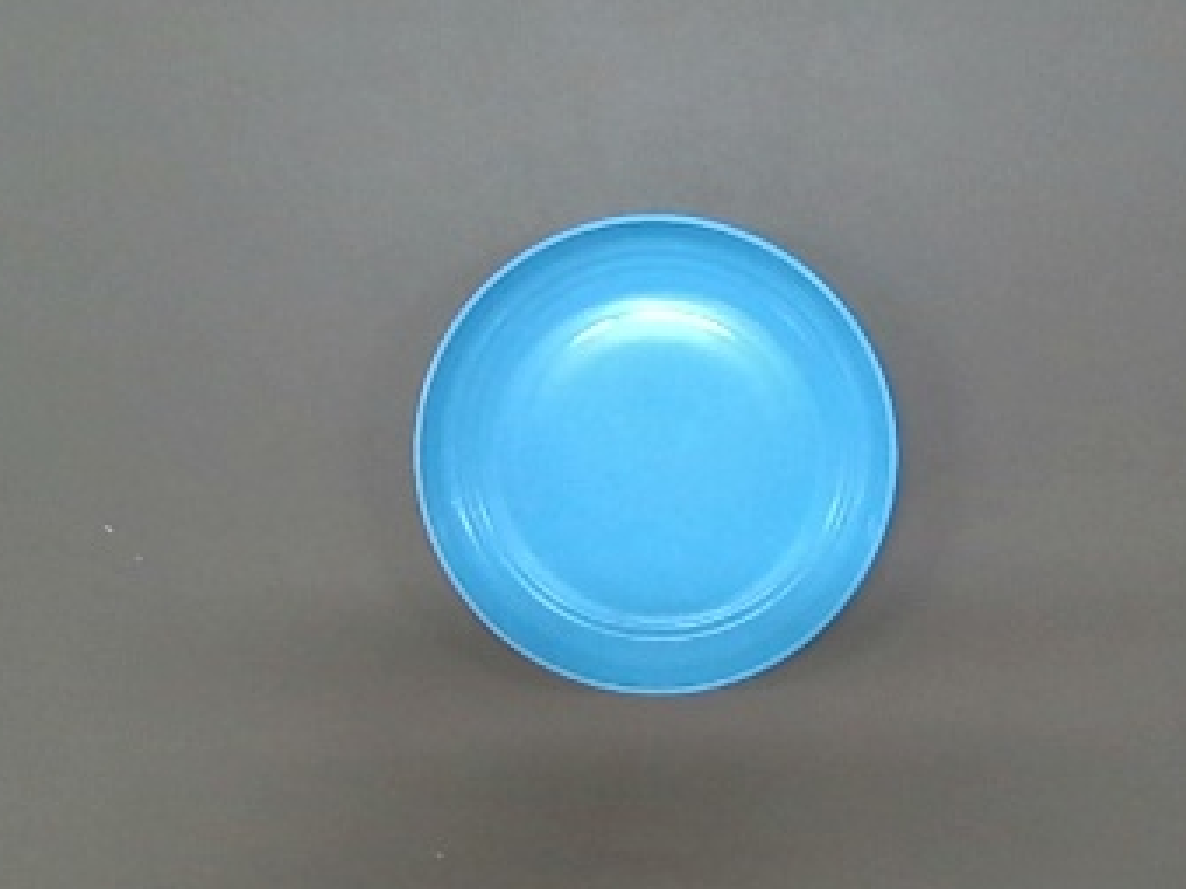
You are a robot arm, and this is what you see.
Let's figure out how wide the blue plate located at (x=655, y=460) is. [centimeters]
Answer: 19.7
